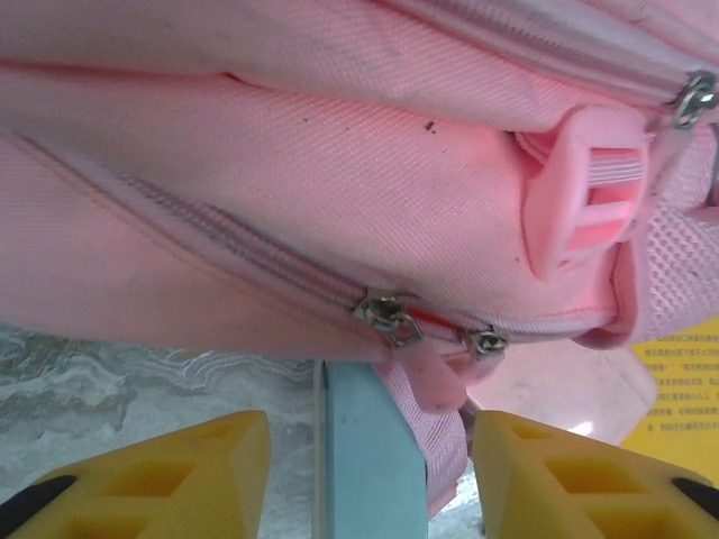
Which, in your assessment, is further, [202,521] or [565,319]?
[565,319]

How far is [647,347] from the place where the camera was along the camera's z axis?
0.212m

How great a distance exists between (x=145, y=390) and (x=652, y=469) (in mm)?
189

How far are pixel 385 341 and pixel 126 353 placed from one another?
13.6 centimetres

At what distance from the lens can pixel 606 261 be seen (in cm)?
11.7

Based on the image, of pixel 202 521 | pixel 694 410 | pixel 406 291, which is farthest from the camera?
pixel 694 410

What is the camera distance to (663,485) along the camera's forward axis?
0.062m

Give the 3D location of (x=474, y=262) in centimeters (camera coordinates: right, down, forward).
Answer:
(2.5, -0.2, 9.9)

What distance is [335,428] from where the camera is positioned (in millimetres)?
148

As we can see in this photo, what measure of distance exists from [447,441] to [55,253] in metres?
0.128

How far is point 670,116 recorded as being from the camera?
0.331 ft

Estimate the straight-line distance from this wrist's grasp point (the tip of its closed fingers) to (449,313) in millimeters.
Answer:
35

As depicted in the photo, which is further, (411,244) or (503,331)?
(503,331)

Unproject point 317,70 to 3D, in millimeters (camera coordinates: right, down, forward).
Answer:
(-8, -34, 74)

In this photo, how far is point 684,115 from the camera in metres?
0.100

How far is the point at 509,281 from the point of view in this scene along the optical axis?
0.105 meters

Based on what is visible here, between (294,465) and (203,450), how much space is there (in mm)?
139

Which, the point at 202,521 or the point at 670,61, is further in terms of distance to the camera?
the point at 670,61

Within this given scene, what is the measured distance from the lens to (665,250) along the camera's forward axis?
0.115m

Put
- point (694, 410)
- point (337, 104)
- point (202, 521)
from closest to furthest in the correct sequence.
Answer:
point (202, 521)
point (337, 104)
point (694, 410)

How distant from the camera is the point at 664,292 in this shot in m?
0.119

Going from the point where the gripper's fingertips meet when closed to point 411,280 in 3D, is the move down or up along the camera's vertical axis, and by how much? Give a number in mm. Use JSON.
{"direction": "up", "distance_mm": 33}

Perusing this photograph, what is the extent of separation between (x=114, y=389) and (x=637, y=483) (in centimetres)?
19.6

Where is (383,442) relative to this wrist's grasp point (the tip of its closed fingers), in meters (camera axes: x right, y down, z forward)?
(0.005, 0.024, 0.056)

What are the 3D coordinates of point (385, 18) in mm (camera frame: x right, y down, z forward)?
(4, -43, 74)

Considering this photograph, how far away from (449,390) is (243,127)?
79 millimetres

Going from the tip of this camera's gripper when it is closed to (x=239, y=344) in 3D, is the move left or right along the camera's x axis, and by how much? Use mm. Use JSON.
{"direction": "left", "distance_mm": 32}
